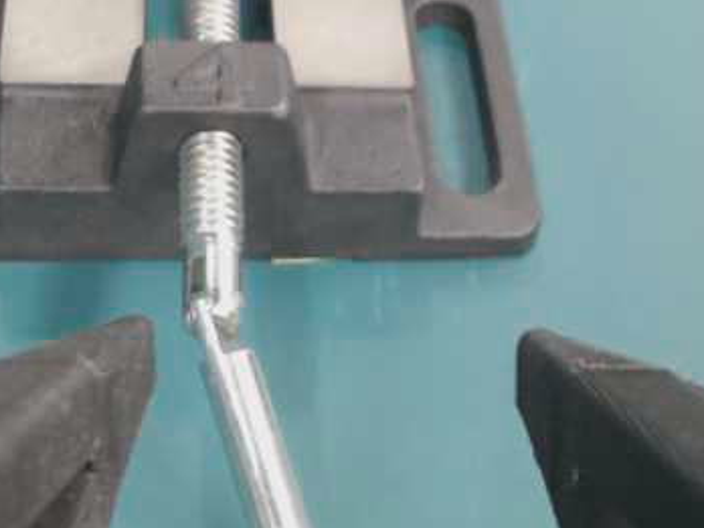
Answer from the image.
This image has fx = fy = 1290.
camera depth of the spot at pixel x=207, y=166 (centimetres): 27.5
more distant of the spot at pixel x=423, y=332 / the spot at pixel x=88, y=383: spot at pixel x=423, y=332
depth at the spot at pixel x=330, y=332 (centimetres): 30.9
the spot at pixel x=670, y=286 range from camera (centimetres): 32.8
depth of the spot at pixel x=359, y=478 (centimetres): 28.7
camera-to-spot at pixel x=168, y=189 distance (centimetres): 29.2
